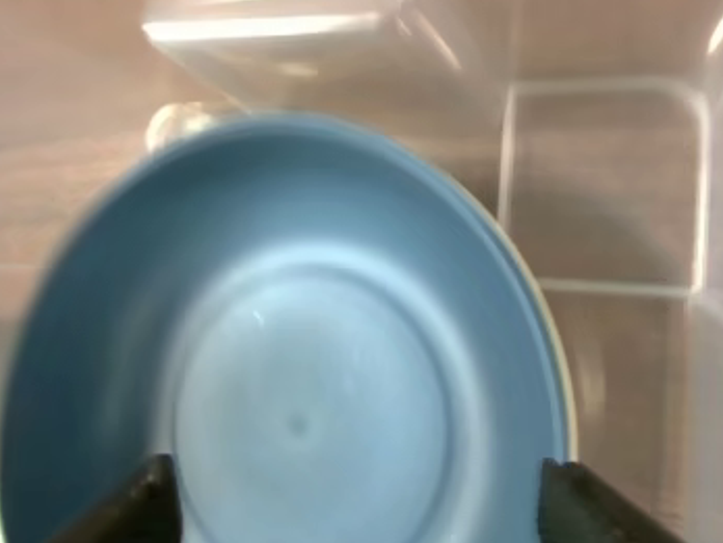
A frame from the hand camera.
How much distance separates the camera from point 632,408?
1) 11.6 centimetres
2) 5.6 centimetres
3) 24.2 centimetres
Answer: 3)
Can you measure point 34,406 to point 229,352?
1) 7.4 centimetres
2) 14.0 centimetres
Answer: 1)
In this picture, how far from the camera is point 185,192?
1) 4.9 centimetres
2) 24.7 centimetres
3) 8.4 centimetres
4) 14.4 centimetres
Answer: 2)
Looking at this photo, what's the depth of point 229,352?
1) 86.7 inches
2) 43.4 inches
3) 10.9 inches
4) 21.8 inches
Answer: 3)
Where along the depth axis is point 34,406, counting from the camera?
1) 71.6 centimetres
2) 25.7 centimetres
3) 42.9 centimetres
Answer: 2)
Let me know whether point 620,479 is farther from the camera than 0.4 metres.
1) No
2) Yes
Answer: 1)
